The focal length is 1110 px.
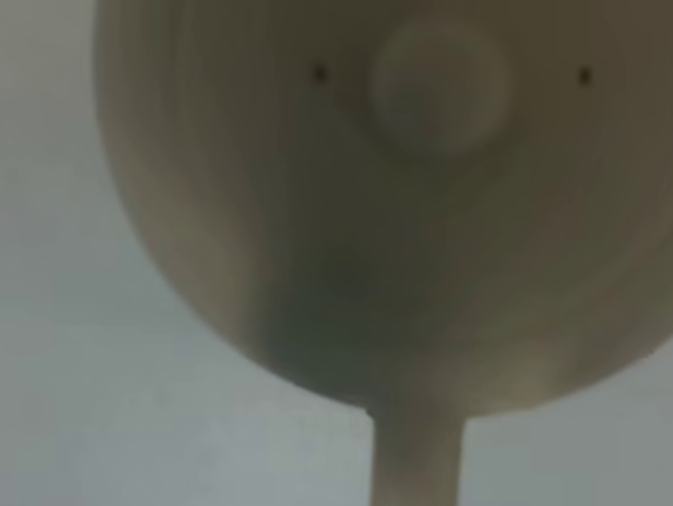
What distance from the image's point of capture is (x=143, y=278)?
0.22 metres

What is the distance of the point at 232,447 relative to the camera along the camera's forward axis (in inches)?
8.71

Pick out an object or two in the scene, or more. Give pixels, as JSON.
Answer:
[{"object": "knobbed lid", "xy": [436, 76]}]

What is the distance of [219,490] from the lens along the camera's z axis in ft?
0.73

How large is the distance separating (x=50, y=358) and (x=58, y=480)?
0.090 feet

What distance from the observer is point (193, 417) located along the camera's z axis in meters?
0.22

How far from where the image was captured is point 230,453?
0.727ft

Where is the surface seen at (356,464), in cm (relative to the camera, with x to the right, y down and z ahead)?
(0.4, 4.1, 21.7)

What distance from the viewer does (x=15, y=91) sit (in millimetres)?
212

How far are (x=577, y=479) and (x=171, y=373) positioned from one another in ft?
0.27

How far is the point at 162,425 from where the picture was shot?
0.733 feet

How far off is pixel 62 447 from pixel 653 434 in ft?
0.39

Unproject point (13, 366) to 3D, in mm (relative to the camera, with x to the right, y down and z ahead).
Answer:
(-66, 23, 227)

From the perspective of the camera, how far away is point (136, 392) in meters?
0.22
